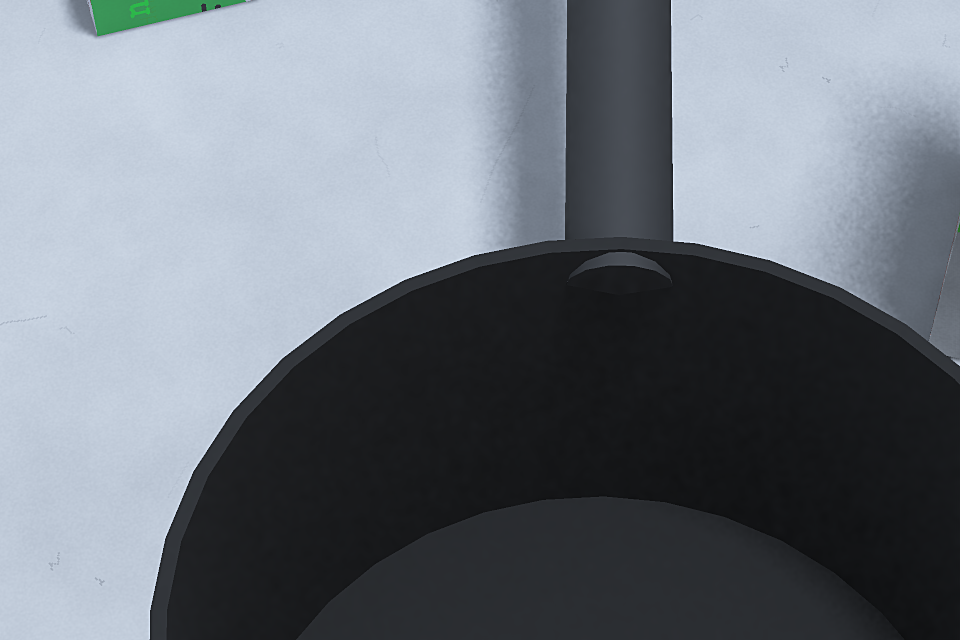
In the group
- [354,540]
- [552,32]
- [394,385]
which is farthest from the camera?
[552,32]

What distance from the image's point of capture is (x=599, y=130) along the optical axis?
498 mm

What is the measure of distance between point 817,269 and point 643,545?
9.1 cm

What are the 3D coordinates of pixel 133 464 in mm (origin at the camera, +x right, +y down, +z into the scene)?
(-80, 33, 568)

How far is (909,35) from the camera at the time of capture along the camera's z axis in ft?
2.108

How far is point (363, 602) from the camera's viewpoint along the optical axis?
1.782 feet

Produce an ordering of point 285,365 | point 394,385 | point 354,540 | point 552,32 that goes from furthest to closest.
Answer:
point 552,32 > point 354,540 > point 394,385 > point 285,365

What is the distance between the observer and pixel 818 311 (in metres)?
0.484

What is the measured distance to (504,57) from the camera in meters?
0.638

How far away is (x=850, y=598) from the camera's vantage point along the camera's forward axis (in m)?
0.543

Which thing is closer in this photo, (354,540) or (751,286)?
(751,286)

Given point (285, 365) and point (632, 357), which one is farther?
point (632, 357)

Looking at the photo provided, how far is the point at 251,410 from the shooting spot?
46.4cm

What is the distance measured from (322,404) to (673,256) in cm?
7.5

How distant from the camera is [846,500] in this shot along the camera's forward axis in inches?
20.63

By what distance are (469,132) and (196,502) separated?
19.6cm

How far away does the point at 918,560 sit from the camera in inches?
20.26

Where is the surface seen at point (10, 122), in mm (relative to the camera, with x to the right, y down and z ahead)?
(-119, -50, 626)

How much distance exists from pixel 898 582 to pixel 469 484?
96mm

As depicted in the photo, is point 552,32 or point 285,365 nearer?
point 285,365

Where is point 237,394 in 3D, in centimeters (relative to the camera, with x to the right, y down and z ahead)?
(-5.7, 1.8, 57.9)

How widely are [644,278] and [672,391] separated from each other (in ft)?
0.134

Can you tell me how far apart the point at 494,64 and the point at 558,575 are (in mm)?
153
